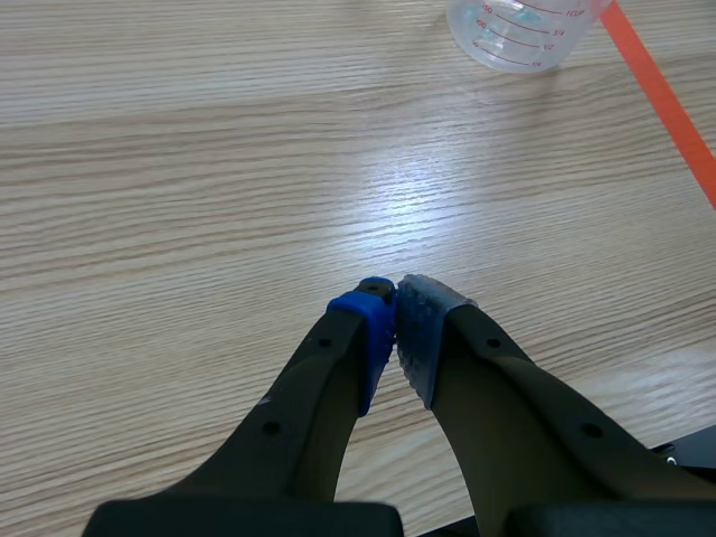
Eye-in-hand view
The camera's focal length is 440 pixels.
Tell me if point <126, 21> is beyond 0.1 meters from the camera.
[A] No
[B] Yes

B

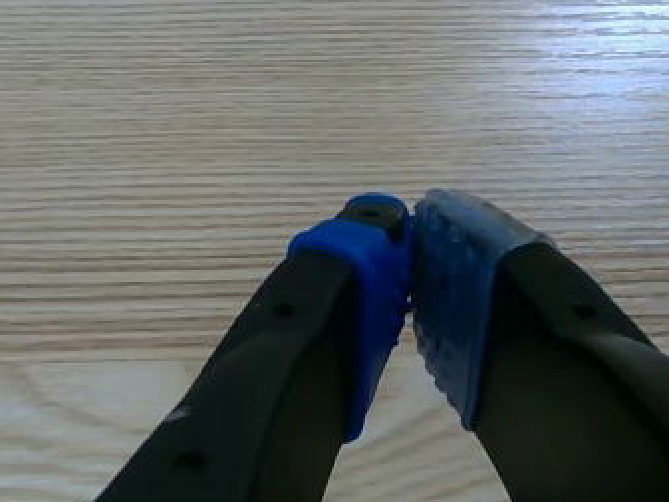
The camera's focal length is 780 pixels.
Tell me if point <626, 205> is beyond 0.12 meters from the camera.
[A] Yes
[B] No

A

